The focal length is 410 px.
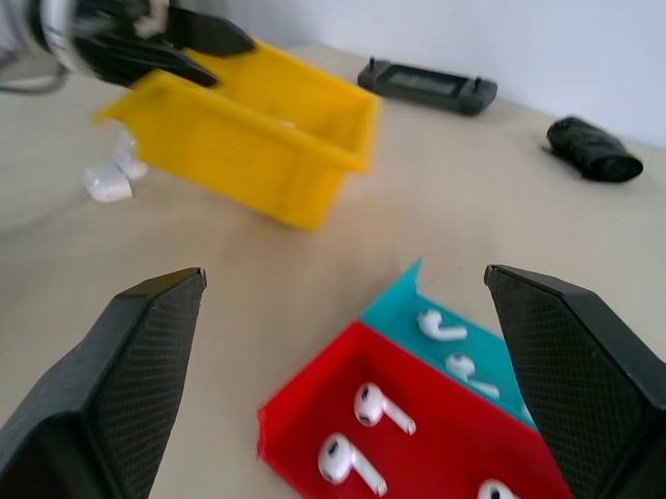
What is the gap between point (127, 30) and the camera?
0.847 feet

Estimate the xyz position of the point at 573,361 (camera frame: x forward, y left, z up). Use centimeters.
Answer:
(6.8, -4.2, -1.9)

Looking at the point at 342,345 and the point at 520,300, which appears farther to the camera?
the point at 342,345

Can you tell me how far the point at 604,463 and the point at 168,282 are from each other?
83mm

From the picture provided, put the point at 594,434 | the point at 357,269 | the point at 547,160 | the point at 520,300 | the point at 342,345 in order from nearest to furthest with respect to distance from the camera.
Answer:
the point at 594,434, the point at 520,300, the point at 342,345, the point at 357,269, the point at 547,160

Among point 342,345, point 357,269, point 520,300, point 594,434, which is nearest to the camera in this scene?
point 594,434

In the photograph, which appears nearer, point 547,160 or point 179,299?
point 179,299

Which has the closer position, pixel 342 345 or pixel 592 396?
pixel 592 396

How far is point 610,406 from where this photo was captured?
0.060m

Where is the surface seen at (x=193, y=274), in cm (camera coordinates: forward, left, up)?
(9.5, 3.1, -0.6)

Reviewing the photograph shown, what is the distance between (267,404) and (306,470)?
0.043m

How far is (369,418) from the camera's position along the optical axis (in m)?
0.215

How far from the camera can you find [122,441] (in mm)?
61

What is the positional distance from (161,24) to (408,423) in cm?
30.3

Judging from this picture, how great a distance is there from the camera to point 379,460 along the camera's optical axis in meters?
0.204

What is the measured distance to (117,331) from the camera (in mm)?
66

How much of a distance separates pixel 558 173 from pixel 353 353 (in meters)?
0.418

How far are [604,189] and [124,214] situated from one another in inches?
20.52

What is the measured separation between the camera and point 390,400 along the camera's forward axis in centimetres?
22.5

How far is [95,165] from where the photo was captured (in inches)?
15.46

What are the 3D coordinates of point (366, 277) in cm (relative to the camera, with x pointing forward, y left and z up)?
(31.3, -3.1, -2.0)

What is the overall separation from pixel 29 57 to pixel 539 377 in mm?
351

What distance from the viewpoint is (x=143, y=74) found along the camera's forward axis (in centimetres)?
26.2
